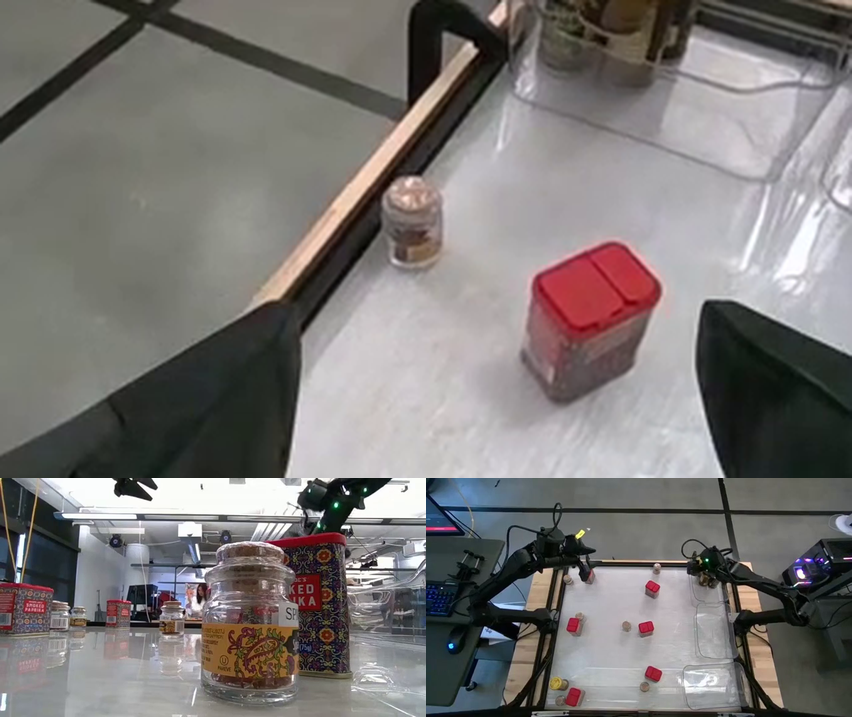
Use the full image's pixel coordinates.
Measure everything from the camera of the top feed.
fingertips nearer the small jar at <414, 221> or the red tin at <590, 317>:
red tin
